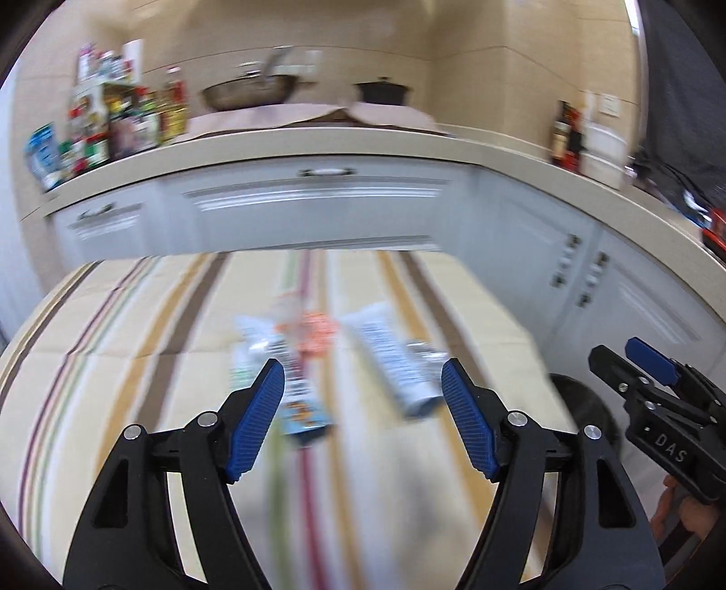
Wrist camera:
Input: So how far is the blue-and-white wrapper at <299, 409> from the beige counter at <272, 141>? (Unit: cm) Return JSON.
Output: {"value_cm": 53.2}
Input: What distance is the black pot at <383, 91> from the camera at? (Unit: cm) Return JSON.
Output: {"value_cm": 71.8}
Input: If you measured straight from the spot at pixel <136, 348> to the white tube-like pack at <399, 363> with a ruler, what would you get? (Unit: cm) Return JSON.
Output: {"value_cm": 27.2}
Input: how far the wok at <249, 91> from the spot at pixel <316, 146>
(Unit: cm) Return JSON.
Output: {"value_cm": 30.4}
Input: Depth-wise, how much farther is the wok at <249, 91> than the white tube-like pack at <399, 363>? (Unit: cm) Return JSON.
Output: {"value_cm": 34.6}
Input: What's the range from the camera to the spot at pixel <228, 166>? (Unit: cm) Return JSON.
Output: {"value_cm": 50.9}
